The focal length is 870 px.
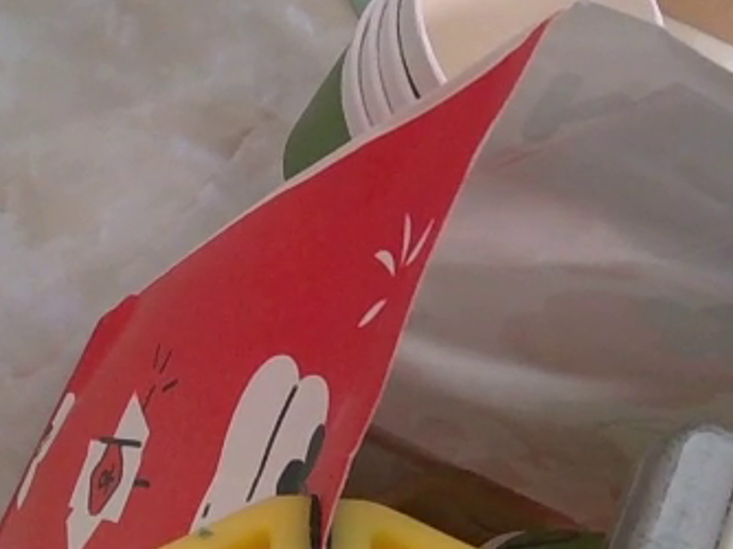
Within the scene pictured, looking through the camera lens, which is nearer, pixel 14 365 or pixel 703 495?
pixel 703 495

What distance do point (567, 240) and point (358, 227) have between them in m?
0.073

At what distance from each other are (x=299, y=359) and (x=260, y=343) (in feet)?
0.054

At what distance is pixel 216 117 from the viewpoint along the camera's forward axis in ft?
1.213

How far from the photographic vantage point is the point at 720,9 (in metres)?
0.480

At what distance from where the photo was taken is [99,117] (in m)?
0.348

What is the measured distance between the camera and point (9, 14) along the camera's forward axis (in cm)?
34.0

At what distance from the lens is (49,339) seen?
32.4 cm

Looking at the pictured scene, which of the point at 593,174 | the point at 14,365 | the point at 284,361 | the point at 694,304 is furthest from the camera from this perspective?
the point at 14,365

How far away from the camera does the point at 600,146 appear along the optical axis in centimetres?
15.7

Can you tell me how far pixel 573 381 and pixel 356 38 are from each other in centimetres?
13.3

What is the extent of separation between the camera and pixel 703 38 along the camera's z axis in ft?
1.657

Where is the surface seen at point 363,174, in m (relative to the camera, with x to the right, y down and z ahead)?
(-0.001, -0.015, 0.128)

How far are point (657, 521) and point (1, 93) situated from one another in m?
0.298

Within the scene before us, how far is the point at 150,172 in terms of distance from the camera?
35.2 cm

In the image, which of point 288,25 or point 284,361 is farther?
point 288,25

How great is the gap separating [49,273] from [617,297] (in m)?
0.225

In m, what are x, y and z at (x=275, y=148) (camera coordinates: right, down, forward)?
(-0.040, -0.056, 0.378)

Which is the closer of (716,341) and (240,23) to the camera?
(716,341)

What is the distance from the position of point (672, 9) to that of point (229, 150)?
0.914ft

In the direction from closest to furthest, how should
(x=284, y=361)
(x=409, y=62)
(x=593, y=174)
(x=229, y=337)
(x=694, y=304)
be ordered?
(x=284, y=361), (x=229, y=337), (x=593, y=174), (x=694, y=304), (x=409, y=62)

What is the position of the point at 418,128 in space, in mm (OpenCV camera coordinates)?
(7, -21, 124)

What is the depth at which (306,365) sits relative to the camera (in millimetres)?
115
